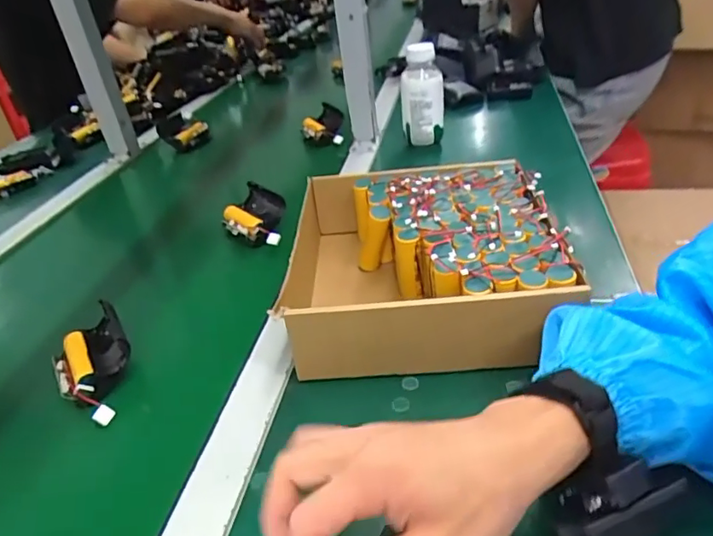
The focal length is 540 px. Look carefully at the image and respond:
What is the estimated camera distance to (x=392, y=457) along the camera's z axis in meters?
0.237

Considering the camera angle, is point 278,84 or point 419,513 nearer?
point 419,513

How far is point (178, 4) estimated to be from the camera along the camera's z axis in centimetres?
125.5

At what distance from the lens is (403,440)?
0.245m

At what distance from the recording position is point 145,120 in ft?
3.637

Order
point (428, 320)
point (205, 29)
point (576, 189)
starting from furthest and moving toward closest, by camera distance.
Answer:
point (205, 29), point (576, 189), point (428, 320)

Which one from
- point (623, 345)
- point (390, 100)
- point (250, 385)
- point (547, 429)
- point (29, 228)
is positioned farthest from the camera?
point (390, 100)

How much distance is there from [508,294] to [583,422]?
13.7 cm

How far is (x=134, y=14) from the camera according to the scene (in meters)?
1.206

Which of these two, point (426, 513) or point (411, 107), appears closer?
point (426, 513)

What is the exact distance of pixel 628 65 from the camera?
1.154 metres

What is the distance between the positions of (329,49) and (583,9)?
811 millimetres

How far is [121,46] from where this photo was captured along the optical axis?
1954 millimetres

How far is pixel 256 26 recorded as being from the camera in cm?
169.9

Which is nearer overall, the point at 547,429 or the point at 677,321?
the point at 547,429

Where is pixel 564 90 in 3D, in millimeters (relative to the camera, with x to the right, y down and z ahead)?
(444, -380, 1149)

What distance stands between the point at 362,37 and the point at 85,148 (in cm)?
57.4

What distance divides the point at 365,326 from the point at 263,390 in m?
0.104

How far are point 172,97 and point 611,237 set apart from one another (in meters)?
1.076

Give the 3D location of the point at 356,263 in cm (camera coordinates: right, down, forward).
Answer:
(0.0, -0.5, 57.5)

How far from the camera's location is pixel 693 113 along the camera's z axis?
4.954ft

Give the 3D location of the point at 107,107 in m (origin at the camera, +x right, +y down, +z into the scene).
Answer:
(-0.432, -0.278, 0.935)

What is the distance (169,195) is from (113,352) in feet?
2.180
